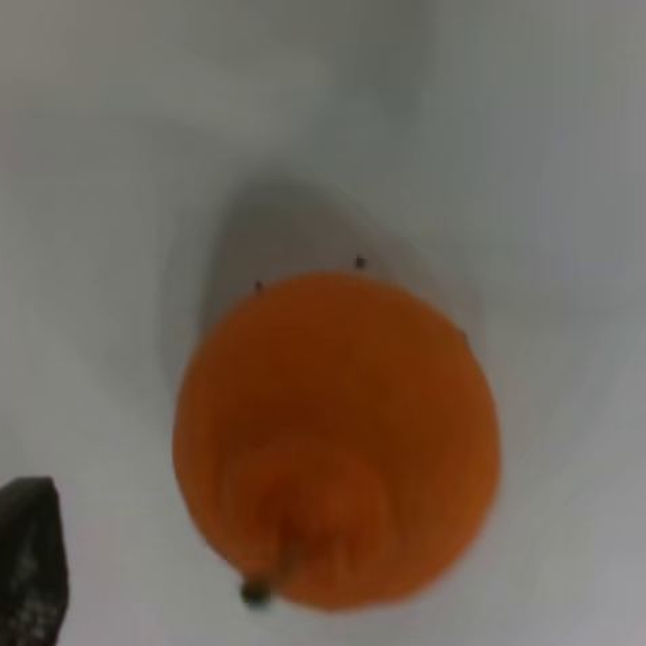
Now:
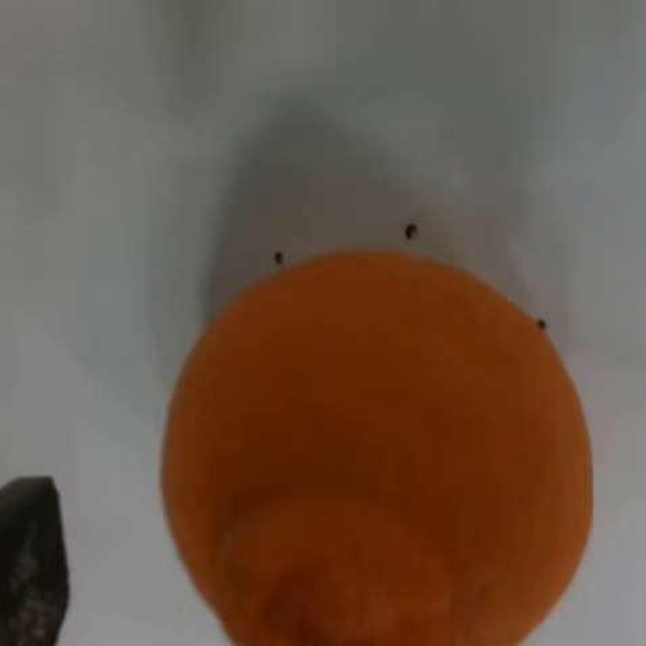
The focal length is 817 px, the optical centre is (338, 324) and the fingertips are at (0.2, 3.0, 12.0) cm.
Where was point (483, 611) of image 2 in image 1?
[415, 524]
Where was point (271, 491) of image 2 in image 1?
[260, 436]
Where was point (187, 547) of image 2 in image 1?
[193, 493]
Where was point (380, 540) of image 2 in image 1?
[340, 467]
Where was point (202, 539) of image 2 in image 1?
[207, 478]
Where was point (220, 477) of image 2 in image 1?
[221, 432]
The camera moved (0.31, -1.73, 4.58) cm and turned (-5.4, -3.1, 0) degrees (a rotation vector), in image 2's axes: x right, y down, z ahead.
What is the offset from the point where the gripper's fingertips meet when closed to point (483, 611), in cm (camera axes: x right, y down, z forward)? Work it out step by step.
In image 1: (415, 524)
Lens distortion: small
Without the rotation = (415, 524) rotated by (5.4, 3.1, 0) degrees = (458, 445)
Shift in y = 445 - 611 = -166 px
Pixels from centre = 445 - 324 = 121 px
Depth = (focal length * move down - pixels from centre * move ahead) / shift = (817 * (-1.73) - 121 * 4.58) / (-166) = (-1413.41 - 554.18) / (-166) = -1967.59 / (-166) = 11.9 cm
Right of the camera = (x - centre x) * depth / focal length = (483 - 338) * 11.9 / 817 = 2.1 cm
Down from the camera = (y - centre y) * depth / focal length = (611 - 324) * 11.9 / 817 = 4.2 cm
From the fingertips = (right, down, depth) - fingertips = (2.1, 4.2, 11.9) - (0.2, 3.0, 12.0) = (1.9, 1.2, -0.1) cm
Between the fingers? yes
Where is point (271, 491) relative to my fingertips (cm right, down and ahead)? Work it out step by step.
In image 1: (260, 436)
Lens distortion: small
Without the rotation = (260, 436) rotated by (5.4, 3.1, 0) degrees = (305, 358)
Shift in y = 358 - 491 = -133 px
Pixels from centre = 358 - 324 = 34 px
Depth = (focal length * move down - pixels from centre * move ahead) / shift = (817 * (-1.73) - 34 * 4.58) / (-133) = (-1413.41 - 155.72) / (-133) = -1569.13 / (-133) = 11.8 cm
Right of the camera = (x - centre x) * depth / focal length = (271 - 338) * 11.8 / 817 = -1.0 cm
Down from the camera = (y - centre y) * depth / focal length = (491 - 324) * 11.8 / 817 = 2.4 cm
From the fingertips = (right, down, depth) - fingertips = (-1.0, 2.4, 11.8) - (0.2, 3.0, 12.0) = (-1.2, -0.6, -0.2) cm
Between the fingers? yes
